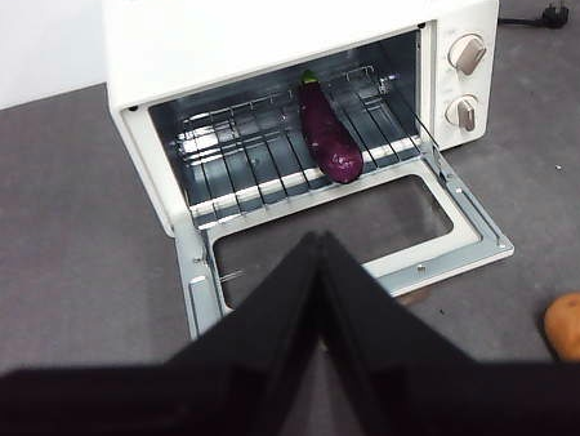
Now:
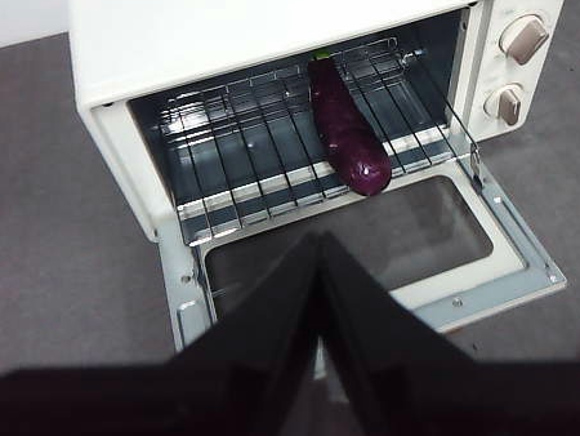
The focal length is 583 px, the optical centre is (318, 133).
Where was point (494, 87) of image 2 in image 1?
[451, 97]
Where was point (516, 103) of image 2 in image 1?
[470, 110]
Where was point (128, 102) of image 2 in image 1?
[149, 109]
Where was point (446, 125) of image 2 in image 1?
[417, 136]
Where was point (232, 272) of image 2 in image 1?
[237, 261]
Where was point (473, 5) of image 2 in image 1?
[422, 27]
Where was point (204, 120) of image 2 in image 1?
[214, 141]
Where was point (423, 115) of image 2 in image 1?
[398, 130]
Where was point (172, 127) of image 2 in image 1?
[187, 147]
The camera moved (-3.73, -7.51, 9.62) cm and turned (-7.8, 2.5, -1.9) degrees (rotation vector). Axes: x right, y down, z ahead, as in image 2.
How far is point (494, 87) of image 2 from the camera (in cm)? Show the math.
Match in image 1: (451, 97)
Lens distortion: small
Without the rotation = (451, 97) rotated by (7.8, -2.5, 1.9) degrees = (429, 21)
Parallax in y = 21 − 87 = -66 px
Pixels from centre = 21 − 133 = -112 px
Depth = (focal length × move down − pixels from centre × move ahead) ÷ parallax = (583 × (-7.51) − (-112) × 9.62) ÷ (-66) = (-4378.33 − (-1077.44)) ÷ (-66) = -3300.89 ÷ (-66) = 50.0 cm
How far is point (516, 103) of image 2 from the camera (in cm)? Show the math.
Match in image 1: (470, 110)
Lens distortion: small
Without the rotation = (470, 110) rotated by (7.8, -2.5, 1.9) degrees = (447, 35)
Parallax in x = 447 − 516 = -69 px
Pixels from centre = 447 − 318 = 129 px
Depth = (focal length × move right − pixels from centre × move ahead) ÷ parallax = (583 × (-3.73) − 129 × 9.62) ÷ (-69) = (-2174.59 − 1240.98) ÷ (-69) = -3415.57 ÷ (-69) = 49.5 cm
